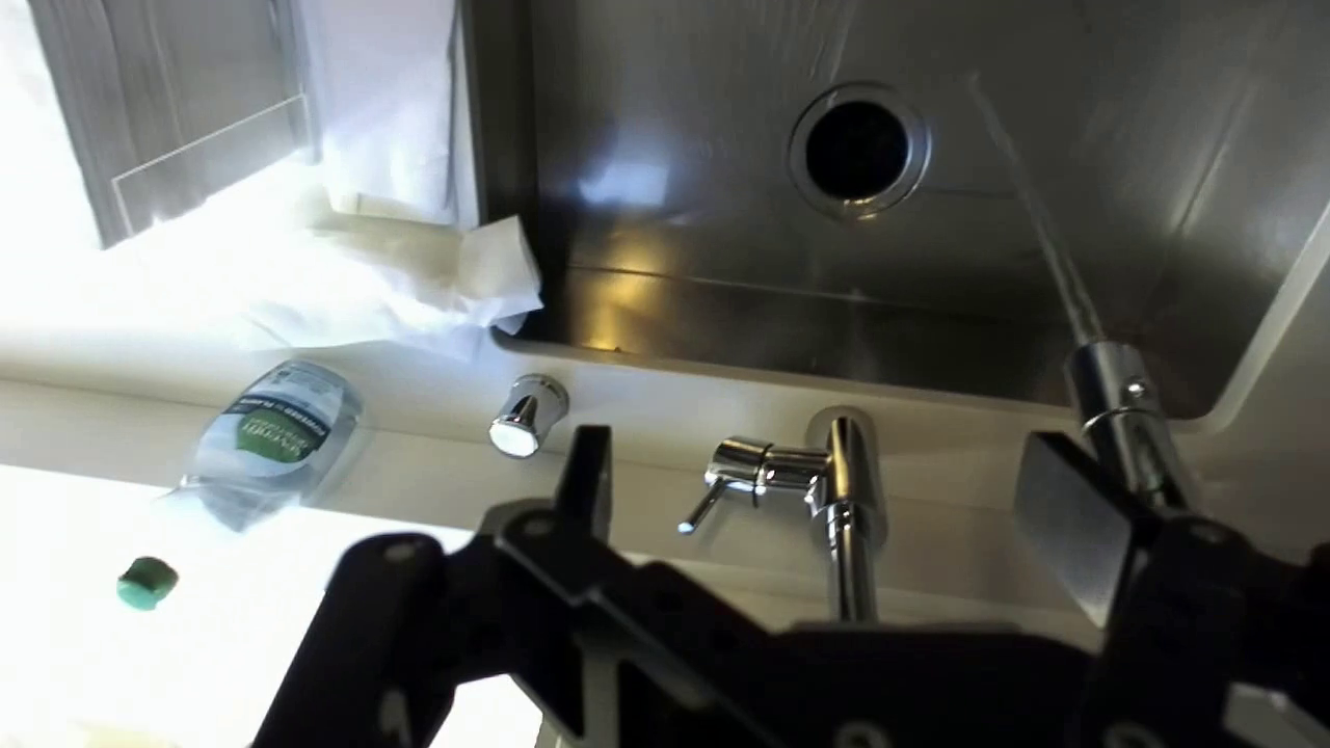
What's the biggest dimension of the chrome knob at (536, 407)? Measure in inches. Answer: approx. 2.9 inches
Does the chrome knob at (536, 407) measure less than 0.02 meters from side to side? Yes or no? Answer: no
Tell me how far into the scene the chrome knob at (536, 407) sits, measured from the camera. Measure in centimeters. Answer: approx. 59.4 centimeters
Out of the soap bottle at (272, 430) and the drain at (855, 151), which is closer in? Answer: the soap bottle
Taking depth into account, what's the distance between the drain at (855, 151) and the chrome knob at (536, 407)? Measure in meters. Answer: approx. 0.351 meters
